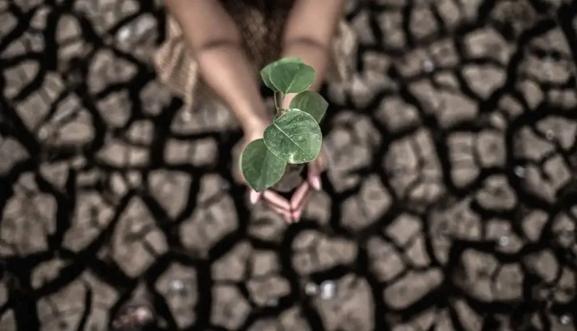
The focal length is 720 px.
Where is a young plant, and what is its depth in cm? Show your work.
Pixel: (285, 125)
Edges: (265, 189), (305, 64)
Size in pixels = √((305 - 265)² + (189 - 64)²) = 131 px
Actual size ≈ 16.8 cm
Distance from the camera = focal length × actual size / size in pixels = 720 × 16.8 / 131 = 92.3 cm
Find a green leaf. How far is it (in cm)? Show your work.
Pixel: (294, 137)
Edges: (265, 129), (321, 144)
Size in pixels = √((321 - 265)² + (144 - 129)²) = 58 px
Actual size ≈ 7.2 cm
Distance from the camera = focal length × actual size / size in pixels = 720 × 7.2 / 58 = 89.4 cm
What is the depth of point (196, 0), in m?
1.246
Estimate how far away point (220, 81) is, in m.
1.296
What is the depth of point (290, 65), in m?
0.919
